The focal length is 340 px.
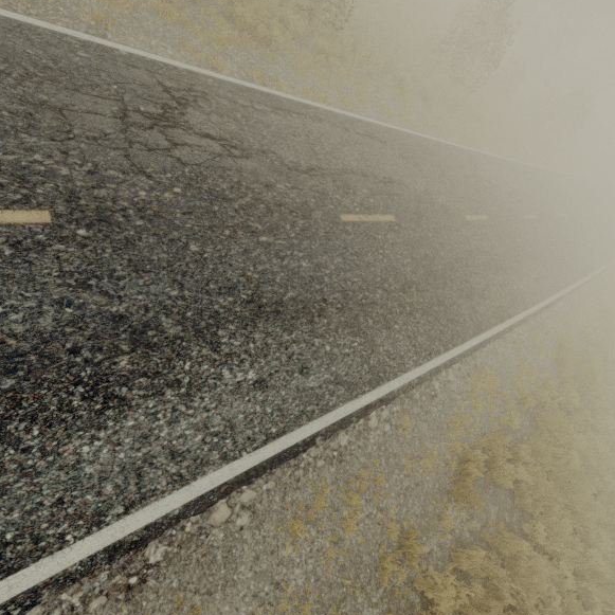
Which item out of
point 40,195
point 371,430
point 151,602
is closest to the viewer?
point 151,602

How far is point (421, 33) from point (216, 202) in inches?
757

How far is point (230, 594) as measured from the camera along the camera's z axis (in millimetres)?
3865

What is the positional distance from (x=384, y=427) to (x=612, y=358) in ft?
42.4

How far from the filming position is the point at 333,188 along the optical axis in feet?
25.3

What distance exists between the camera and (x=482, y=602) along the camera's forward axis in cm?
562

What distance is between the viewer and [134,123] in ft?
17.6

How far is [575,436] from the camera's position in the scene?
922 cm

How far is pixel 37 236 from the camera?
3.91 meters

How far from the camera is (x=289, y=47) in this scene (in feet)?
31.9

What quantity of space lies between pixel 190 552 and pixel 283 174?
6352 mm

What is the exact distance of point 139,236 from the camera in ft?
15.2

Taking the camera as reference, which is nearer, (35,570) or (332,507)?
(35,570)

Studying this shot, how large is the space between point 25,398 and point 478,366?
8968 millimetres

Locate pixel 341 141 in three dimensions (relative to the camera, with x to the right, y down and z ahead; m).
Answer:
(0.88, -4.34, 8.84)

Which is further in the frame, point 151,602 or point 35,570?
point 151,602

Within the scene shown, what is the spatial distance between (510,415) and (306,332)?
5.83 meters

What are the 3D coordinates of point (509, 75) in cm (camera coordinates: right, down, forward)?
(1367, -1571, 2311)

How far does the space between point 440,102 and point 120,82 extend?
1509cm

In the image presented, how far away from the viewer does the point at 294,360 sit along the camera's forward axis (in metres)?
5.35

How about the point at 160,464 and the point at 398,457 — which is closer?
the point at 160,464

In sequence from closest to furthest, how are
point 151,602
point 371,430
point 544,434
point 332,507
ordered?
1. point 151,602
2. point 332,507
3. point 371,430
4. point 544,434

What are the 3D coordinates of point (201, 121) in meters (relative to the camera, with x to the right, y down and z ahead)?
(-1.97, -3.46, 6.24)
